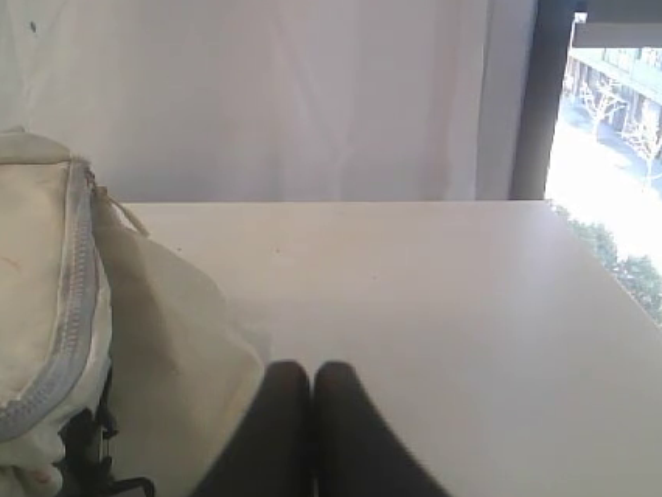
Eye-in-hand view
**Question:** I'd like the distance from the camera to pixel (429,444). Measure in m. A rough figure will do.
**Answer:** 0.44 m

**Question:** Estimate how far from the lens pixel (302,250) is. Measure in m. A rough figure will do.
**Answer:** 0.67 m

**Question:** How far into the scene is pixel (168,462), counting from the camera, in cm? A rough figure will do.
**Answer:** 40 cm

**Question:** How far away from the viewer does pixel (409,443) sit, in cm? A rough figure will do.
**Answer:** 44 cm

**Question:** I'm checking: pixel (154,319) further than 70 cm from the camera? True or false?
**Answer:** false

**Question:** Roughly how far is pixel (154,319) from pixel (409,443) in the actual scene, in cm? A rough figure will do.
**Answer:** 16 cm

